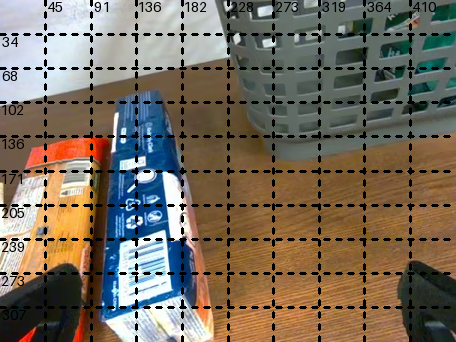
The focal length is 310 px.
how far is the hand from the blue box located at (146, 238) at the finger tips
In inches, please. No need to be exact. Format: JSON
{"estimate_in": 5}
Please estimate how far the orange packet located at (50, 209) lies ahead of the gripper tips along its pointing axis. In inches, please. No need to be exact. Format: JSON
{"estimate_in": 7}
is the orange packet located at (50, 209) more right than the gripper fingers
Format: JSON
{"estimate": false}
